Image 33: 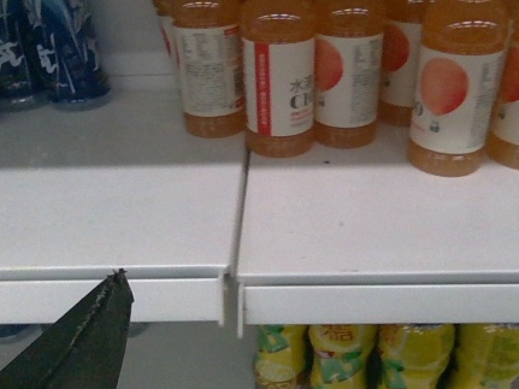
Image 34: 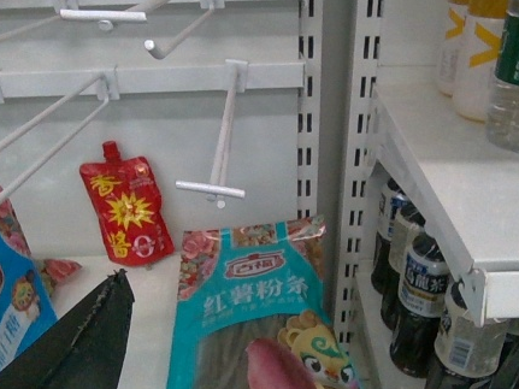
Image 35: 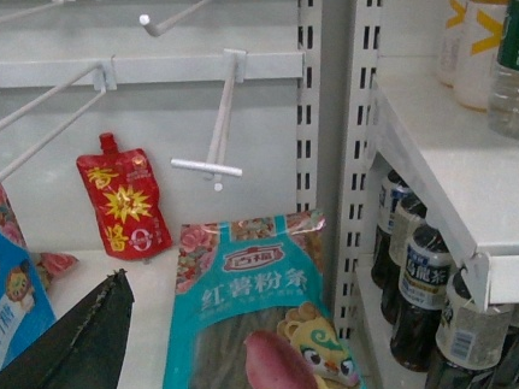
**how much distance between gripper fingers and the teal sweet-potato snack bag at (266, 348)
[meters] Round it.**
0.39 m.

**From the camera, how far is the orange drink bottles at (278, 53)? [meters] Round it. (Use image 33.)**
0.39 m.

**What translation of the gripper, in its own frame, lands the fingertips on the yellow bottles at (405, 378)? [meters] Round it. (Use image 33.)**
Right: 0.11 m; down: 0.31 m; forward: 0.22 m.

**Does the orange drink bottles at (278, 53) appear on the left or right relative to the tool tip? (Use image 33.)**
Left.

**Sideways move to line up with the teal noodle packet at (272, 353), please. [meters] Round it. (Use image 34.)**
Left: 0.02 m.

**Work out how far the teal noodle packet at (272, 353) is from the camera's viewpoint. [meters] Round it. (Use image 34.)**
0.48 m.

